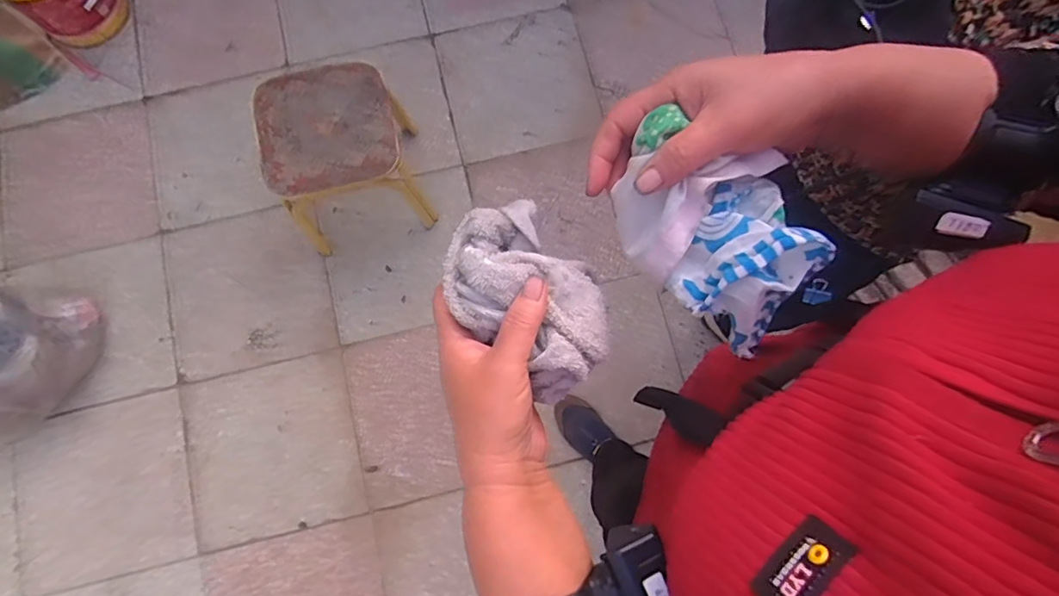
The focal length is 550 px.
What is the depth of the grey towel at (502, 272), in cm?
33.7
